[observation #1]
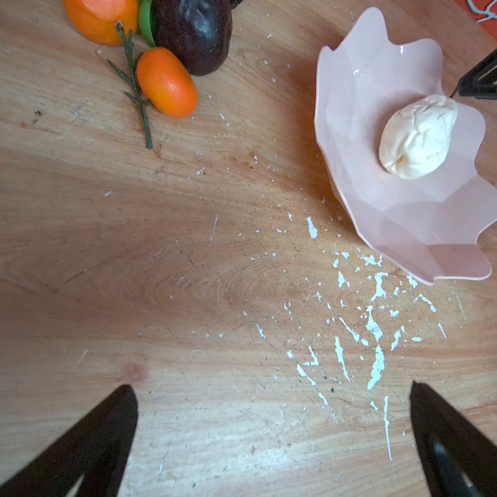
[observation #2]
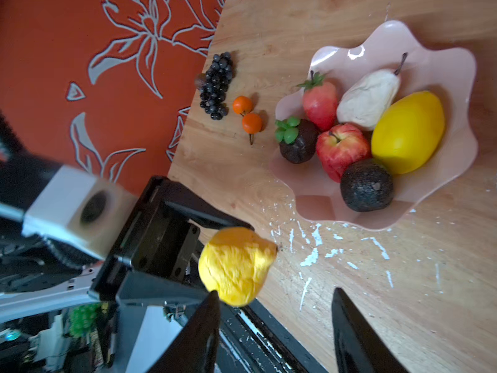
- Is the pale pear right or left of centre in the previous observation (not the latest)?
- right
